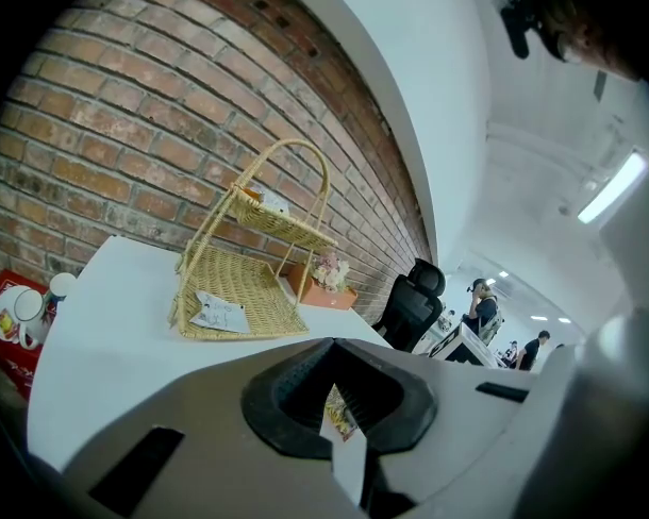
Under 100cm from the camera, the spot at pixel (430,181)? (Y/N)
Y.

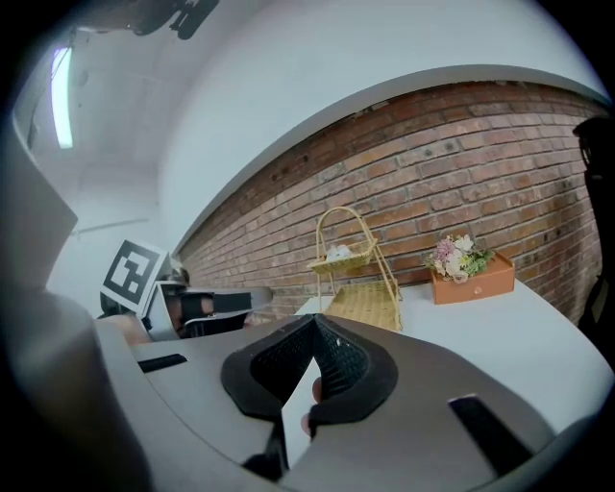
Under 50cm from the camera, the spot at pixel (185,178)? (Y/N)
N.

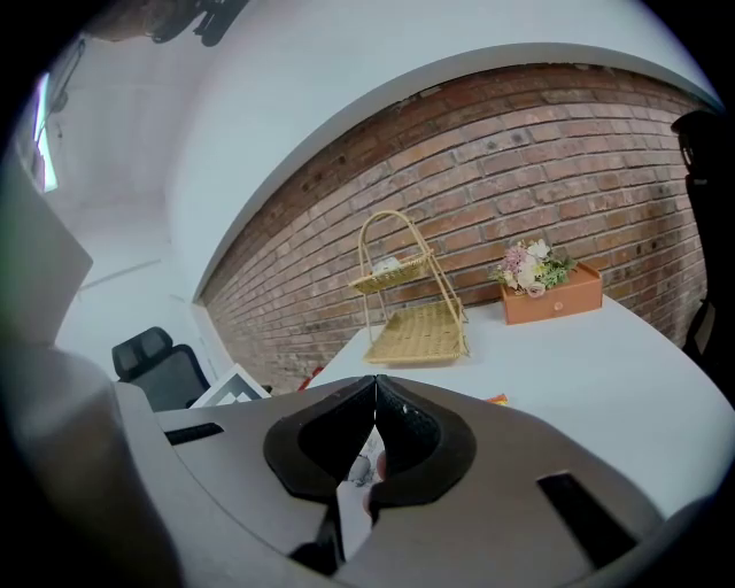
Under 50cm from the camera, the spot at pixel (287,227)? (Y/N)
N.

